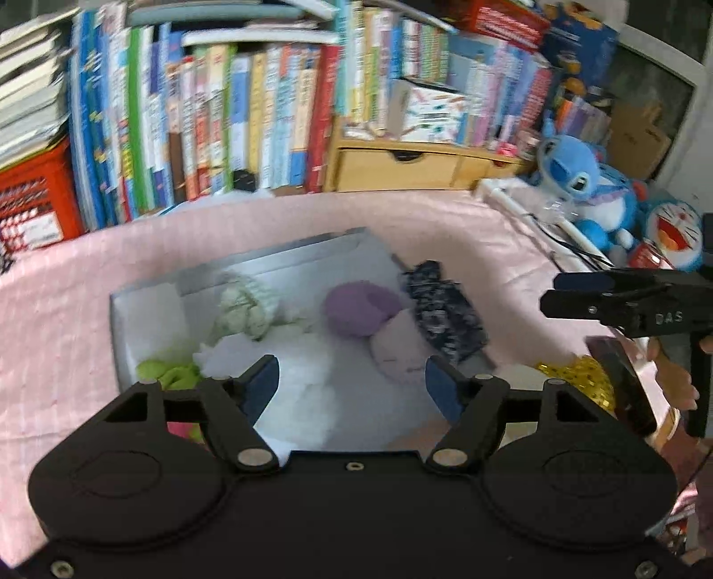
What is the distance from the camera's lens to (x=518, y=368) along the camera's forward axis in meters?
0.214

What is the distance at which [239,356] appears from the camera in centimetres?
19.6

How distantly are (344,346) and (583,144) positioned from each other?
1.986 feet

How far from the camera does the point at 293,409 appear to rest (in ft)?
0.686

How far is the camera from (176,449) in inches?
2.18

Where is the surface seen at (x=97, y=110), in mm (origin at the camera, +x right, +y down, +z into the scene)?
(-295, -197, 257)

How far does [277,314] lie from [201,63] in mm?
326

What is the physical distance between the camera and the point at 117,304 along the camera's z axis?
0.248m

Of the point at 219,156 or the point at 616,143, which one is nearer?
the point at 219,156

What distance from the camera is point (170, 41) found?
266 mm

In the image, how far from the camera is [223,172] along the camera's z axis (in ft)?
1.436

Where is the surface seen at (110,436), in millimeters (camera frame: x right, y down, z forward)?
(-56, 35, 54)

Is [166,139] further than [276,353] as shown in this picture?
Yes

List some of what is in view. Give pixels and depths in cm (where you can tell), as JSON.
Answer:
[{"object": "white cloth", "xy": [285, 370]}, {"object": "purple ball", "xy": [361, 307], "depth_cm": 29.4}, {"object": "grey tray", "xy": [147, 307], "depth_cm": 23.0}, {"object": "green-checked cloth", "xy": [245, 307], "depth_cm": 24.1}]

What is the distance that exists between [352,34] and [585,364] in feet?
1.775

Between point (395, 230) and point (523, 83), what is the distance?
45.1 centimetres

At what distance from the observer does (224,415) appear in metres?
0.074
